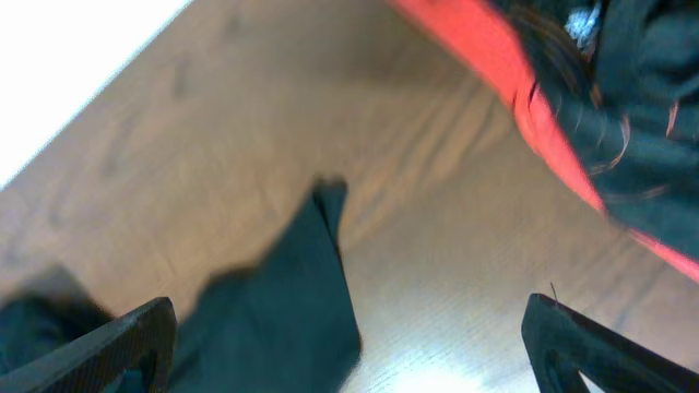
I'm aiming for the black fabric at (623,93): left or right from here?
Right

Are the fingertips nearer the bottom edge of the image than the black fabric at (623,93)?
Yes

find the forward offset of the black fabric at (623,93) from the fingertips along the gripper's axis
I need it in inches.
Around 7.7 inches

